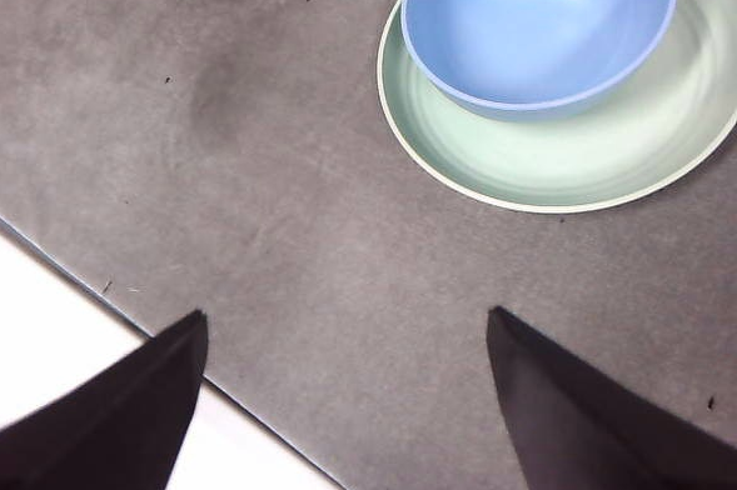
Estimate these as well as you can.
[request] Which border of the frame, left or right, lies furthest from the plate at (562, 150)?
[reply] left
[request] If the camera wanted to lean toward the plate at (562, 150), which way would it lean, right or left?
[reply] right
